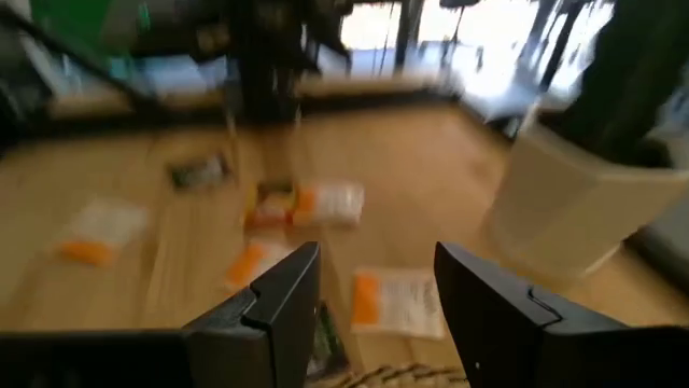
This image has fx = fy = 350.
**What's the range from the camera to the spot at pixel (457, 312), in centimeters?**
8.9 centimeters.

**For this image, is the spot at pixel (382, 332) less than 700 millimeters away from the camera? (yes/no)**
yes

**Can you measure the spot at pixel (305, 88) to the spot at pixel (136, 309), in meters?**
roughly 0.462 meters

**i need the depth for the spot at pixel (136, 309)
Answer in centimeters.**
Depth: 30.1 centimeters.

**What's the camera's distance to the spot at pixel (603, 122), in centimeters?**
It's roughly 27.4 centimeters from the lens.

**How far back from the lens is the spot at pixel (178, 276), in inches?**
About 13.0 inches.

